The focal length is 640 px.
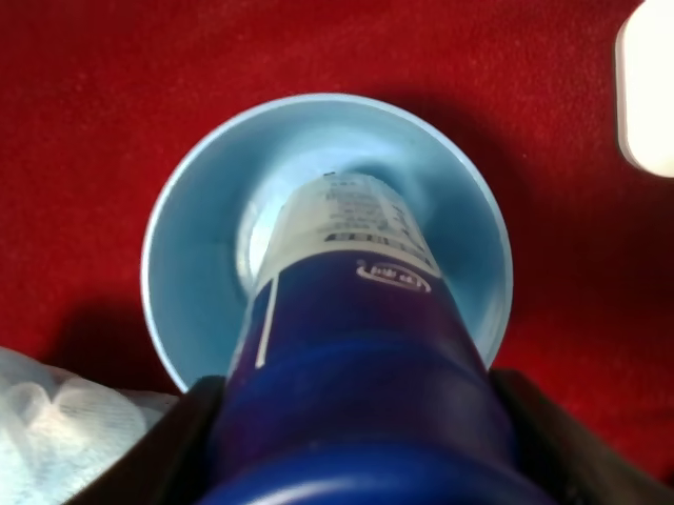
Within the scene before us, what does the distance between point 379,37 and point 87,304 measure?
153 millimetres

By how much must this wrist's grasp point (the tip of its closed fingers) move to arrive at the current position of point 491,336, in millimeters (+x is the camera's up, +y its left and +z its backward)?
(5, -42, -74)

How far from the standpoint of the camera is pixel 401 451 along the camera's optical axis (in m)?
0.069

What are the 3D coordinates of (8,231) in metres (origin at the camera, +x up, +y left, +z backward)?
(0.010, 0.131, -0.252)

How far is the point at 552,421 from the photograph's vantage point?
3.86 inches

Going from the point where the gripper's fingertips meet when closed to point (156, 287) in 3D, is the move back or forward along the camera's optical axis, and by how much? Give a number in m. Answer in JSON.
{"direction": "forward", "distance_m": 0.072}

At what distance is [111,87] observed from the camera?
0.792 ft

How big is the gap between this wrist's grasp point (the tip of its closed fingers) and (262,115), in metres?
0.100

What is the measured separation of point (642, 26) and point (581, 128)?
0.039 metres

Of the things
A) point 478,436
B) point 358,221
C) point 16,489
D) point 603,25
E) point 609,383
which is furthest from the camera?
point 609,383

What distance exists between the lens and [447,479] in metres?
0.068

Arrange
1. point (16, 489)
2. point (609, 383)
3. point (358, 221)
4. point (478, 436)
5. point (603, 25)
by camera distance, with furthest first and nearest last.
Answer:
point (609, 383) > point (603, 25) > point (16, 489) > point (358, 221) > point (478, 436)

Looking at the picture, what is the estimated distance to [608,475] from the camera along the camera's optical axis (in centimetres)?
8.2

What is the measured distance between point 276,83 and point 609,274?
0.144 metres

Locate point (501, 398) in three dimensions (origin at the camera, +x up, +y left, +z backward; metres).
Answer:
(-0.023, -0.026, -0.105)

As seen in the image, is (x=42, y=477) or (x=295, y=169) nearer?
(x=42, y=477)

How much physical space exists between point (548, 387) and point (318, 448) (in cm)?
20.2

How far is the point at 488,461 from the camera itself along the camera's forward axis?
0.237 feet

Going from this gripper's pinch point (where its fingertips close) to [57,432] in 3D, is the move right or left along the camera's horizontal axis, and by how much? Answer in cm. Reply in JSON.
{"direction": "left", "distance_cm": 8.4}

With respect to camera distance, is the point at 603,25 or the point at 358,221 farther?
the point at 603,25

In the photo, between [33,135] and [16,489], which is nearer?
[16,489]

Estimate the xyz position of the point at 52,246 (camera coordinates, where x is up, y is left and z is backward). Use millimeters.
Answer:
(4, 114, -252)

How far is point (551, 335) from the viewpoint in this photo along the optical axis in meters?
0.248

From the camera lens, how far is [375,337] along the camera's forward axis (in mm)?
89

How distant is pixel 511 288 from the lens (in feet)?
0.640

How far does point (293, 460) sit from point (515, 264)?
0.190 meters

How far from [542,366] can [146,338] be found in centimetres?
15.6
